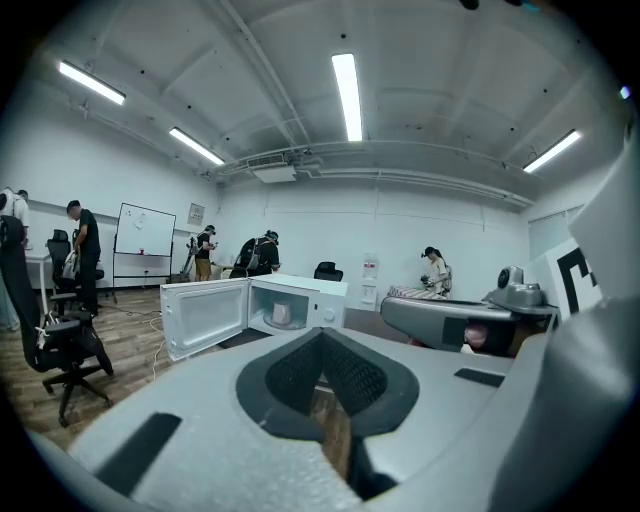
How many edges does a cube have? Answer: Twelve edges
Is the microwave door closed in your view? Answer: No, the microwave door is open.
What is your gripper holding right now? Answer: Nothing
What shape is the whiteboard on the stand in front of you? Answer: Rectangular
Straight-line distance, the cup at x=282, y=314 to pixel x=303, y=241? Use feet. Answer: About 8.6 feet.
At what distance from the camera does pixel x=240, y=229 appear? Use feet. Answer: Somewhere near 11.9 feet.
